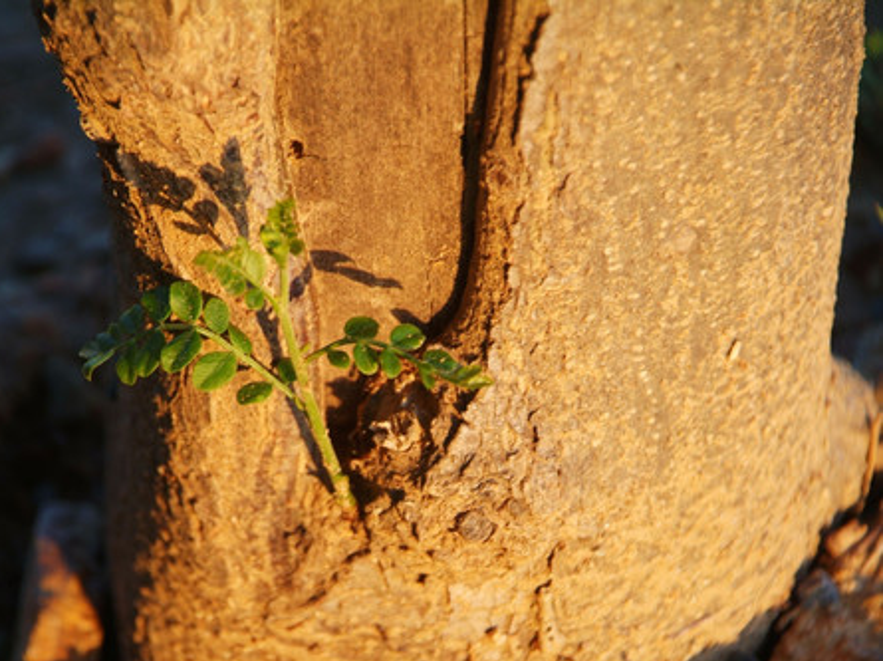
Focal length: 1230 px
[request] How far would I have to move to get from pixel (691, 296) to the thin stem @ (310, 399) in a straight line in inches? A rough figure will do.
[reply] about 5 in
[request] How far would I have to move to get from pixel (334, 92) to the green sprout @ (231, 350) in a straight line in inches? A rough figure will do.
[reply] about 3 in
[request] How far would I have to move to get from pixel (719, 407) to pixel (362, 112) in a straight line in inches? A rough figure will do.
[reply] about 6 in
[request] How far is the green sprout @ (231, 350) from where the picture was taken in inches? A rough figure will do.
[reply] about 14 in
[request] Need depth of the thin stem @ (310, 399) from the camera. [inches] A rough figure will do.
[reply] about 15 in
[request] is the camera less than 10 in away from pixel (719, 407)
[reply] no
